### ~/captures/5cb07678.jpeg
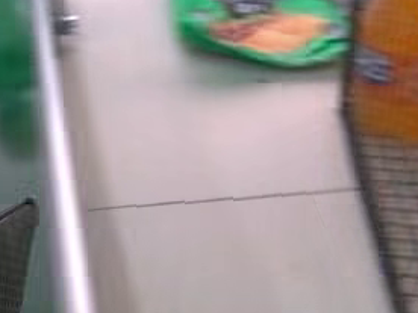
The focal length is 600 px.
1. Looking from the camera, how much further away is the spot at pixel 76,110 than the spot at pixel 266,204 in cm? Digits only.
8.4
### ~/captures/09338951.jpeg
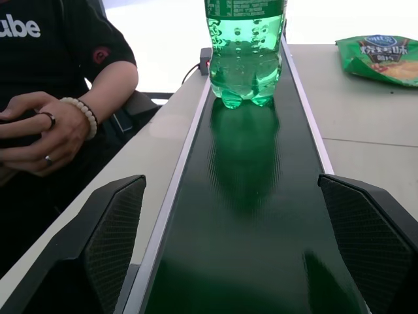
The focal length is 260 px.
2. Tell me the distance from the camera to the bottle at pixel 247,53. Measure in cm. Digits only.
21.5
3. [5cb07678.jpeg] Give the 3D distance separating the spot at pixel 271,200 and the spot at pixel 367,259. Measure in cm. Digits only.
6.4
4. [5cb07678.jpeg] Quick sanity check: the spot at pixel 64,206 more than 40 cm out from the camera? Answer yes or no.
no
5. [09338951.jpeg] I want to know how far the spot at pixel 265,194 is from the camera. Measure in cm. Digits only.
13.7
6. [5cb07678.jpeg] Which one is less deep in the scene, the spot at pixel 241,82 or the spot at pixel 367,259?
spot at pixel 367,259
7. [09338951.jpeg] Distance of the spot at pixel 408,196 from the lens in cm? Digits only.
20.9
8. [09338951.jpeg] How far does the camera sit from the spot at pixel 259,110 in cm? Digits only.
22.6
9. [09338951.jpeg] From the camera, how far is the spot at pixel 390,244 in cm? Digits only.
6.3
